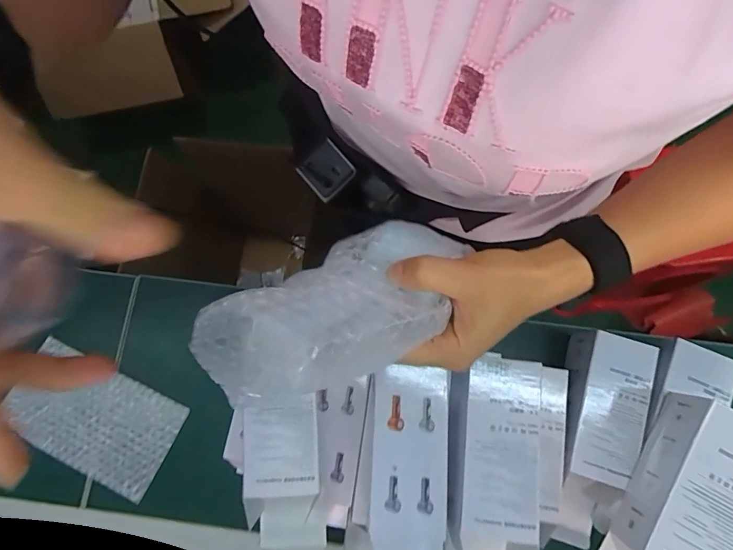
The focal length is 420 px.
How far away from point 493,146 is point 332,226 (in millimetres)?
584

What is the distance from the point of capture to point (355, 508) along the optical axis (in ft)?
1.481

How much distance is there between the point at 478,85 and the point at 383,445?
332 mm

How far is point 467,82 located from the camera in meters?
0.174

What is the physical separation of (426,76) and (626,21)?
7.4 cm

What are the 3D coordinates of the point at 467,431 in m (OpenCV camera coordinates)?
(0.097, 0.149, 0.404)

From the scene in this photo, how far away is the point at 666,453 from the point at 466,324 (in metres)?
0.326

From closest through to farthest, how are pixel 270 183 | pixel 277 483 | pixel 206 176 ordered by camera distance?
pixel 277 483
pixel 206 176
pixel 270 183

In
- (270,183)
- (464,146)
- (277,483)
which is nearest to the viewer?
(464,146)

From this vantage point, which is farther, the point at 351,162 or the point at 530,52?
the point at 351,162

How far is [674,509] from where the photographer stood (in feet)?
1.295

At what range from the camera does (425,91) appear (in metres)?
0.187

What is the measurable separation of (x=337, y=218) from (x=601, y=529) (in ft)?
1.901

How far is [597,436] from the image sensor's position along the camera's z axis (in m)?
0.479

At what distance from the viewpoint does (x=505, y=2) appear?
15.5cm

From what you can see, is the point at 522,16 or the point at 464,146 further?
the point at 464,146

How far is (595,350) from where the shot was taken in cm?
49.6

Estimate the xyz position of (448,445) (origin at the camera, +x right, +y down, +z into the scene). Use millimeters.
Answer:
(78, 162, 400)

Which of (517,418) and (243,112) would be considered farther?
(243,112)

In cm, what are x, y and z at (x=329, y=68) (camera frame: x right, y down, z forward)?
(-1.7, -9.8, 19.9)

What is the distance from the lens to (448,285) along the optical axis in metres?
0.251

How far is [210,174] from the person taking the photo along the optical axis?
1.083 m

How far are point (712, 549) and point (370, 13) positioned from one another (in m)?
0.514
